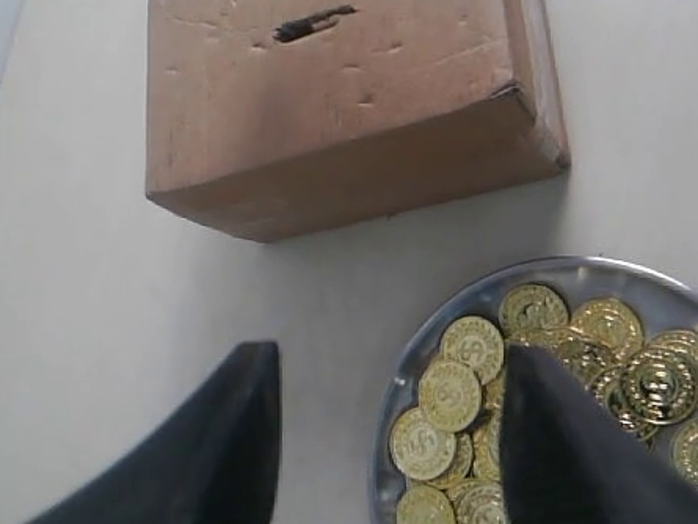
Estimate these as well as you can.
[INFO] the spot at [35, 341] vs the spot at [455, 131] depth delta: 24 cm.
[INFO] closest between the spot at [327, 358] and the spot at [209, 156]: The spot at [209, 156].
[INFO] measured depth of the spot at [309, 8]: 37 cm.
[INFO] the spot at [370, 8] distance from viewpoint: 35 cm.
[INFO] the spot at [248, 225] z-depth: 43 cm.
